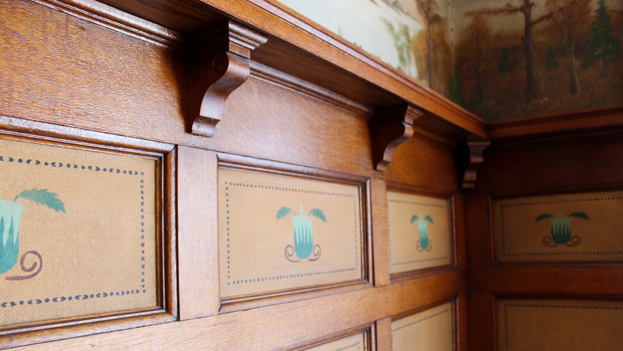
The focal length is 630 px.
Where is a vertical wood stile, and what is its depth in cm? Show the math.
Pixel: (197, 233)
Endpoints: (195, 148), (199, 317)
Size in pixels = √((199 - 195)² + (317 - 148)²) = 169 px
True size ≈ 27.7 cm
Depth = focal length · true size / size in pixels = 630 · 27.7 / 169 = 103.3 cm
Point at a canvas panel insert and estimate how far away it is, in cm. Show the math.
Pixel: (286, 232)
Endpoints: (218, 230), (361, 235)
Size in pixels = √((361 - 218)² + (235 - 230)²) = 143 px
True size ≈ 27.6 cm
Depth = focal length · true size / size in pixels = 630 · 27.6 / 143 = 121.6 cm
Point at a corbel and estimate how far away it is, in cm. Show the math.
Pixel: (218, 72)
Endpoints: (193, 132), (238, 23)
Size in pixels = √((238 - 193)² + (132 - 23)²) = 118 px
True size ≈ 19.1 cm
Depth = focal length · true size / size in pixels = 630 · 19.1 / 118 = 102.0 cm
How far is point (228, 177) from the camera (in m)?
1.13
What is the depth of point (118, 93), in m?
0.97
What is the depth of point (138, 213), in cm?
98.6
